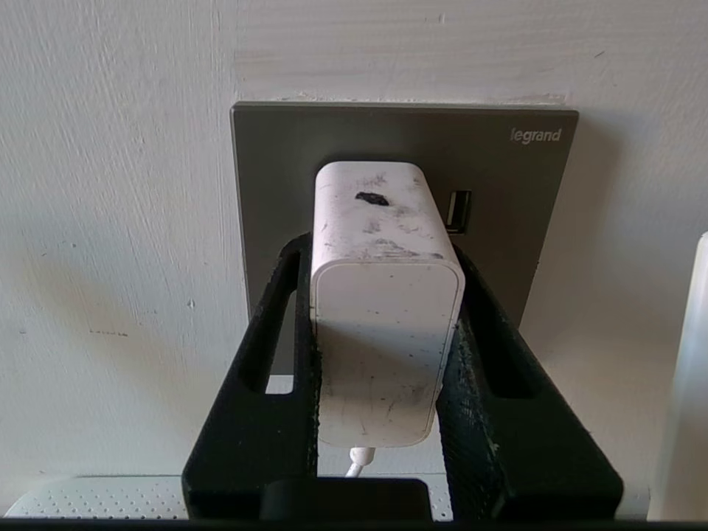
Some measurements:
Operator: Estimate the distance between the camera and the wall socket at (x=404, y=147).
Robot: roughly 12.6cm
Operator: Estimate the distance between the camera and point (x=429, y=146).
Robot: roughly 12.7cm
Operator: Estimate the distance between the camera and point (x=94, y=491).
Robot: roughly 18.8cm
